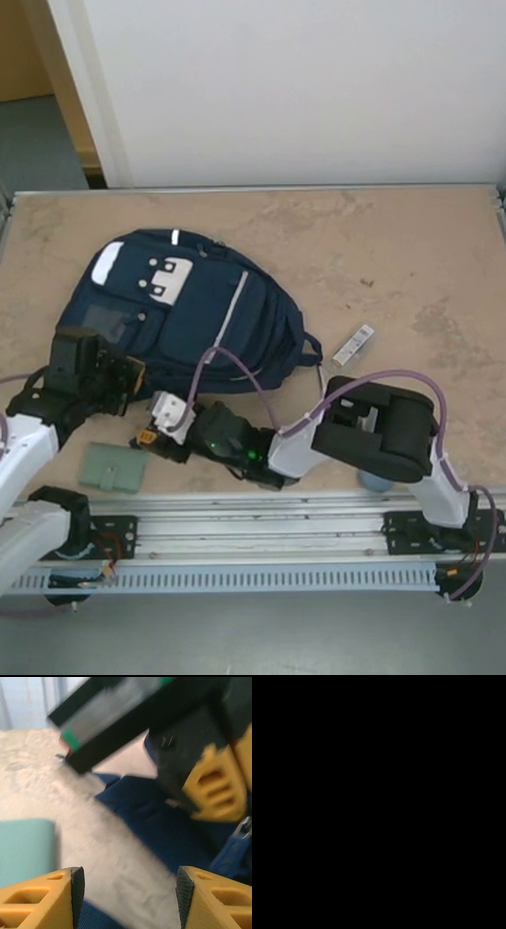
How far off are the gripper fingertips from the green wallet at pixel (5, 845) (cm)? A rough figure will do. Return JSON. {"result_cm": 12}
